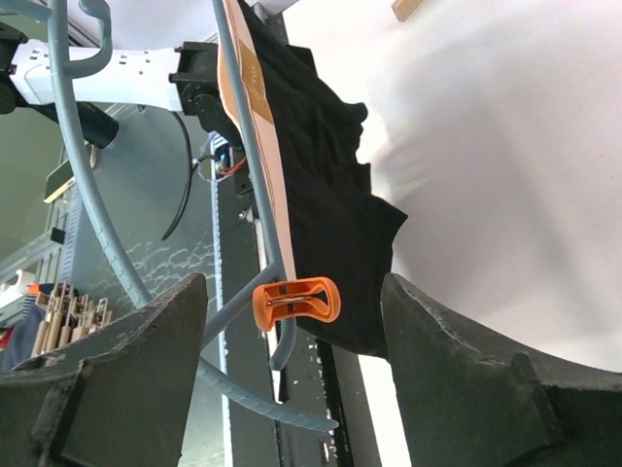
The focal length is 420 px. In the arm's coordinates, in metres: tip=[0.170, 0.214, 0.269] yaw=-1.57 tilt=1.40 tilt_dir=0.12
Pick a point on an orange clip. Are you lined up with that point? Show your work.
Orange clip: at (302, 297)
Going straight down, the gripper lands at: (294, 281)
Error right in the image ≈ 0.002 m
Error up in the image ≈ -0.005 m
Image right, in the arm's axes = (cos(yaw), sin(yaw)) = (cos(-1.57), sin(-1.57)) = (0.001, -1.000)
Image up, in the arm's axes = (-sin(yaw), cos(yaw)) = (1.000, 0.001)
Move = error right · image right + error up · image up = 0.002 · (0.001, -1.000) + (-0.005) · (1.000, 0.001) = (-0.005, -0.002) m
Target = tip + move = (0.170, 0.214) + (-0.005, -0.002) = (0.165, 0.212) m
Length of the move = √((-0.005)² + (-0.002)²) = 0.005 m
Lined up (within 0.02 m)? 0.005 < 0.02, so yes
